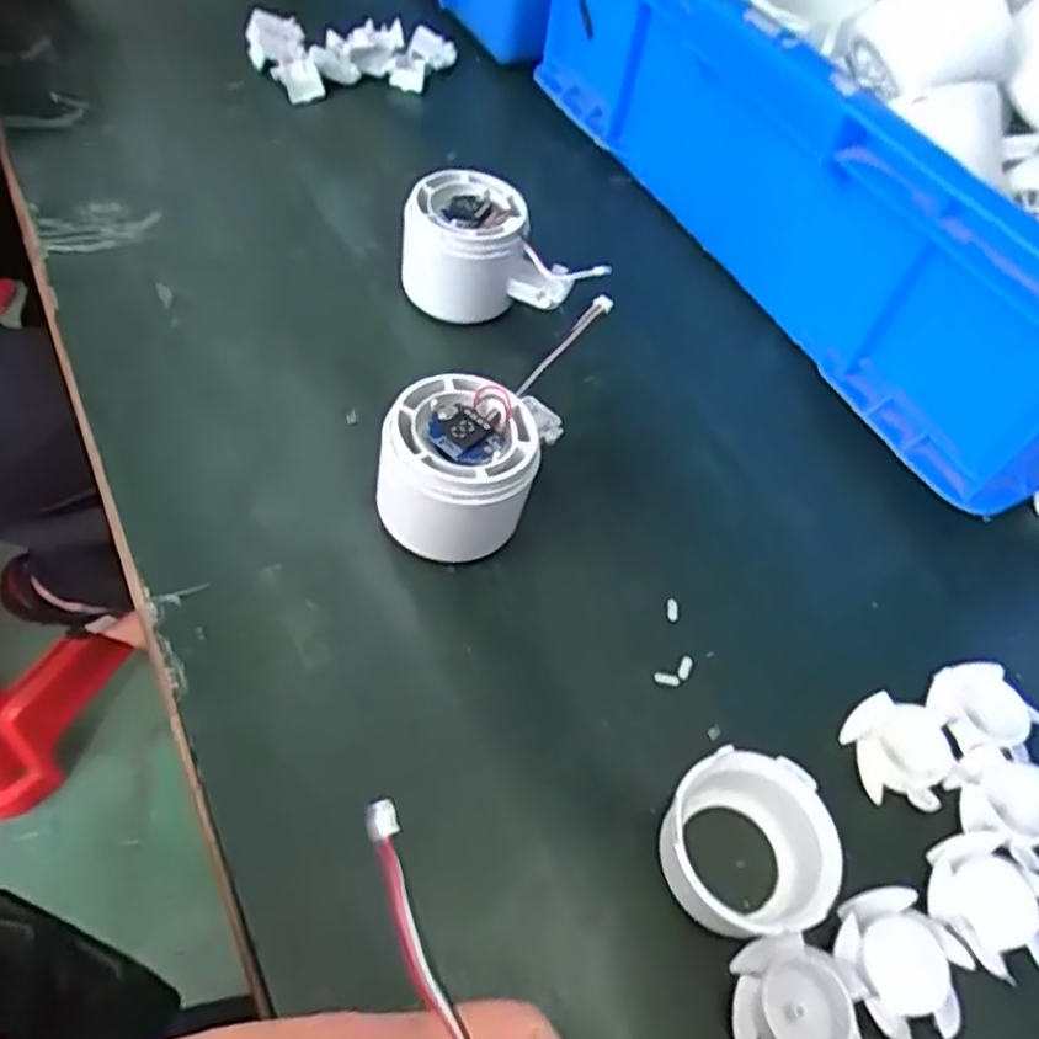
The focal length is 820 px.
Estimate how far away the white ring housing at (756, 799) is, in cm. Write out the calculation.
Endpoints: (747, 750), (747, 939)
True size ≈ 6.1 cm
Size in pixels = 939 - 750 = 189 px
Depth = focal length · true size / size in pixels = 820 · 6.1 / 189 = 26.5 cm
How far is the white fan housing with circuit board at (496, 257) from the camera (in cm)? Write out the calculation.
Endpoints: (400, 269), (611, 269)
True size ≈ 10.5 cm
Size in pixels = 611 - 400 = 211 px
Depth = focal length · true size / size in pixels = 820 · 10.5 / 211 = 40.8 cm
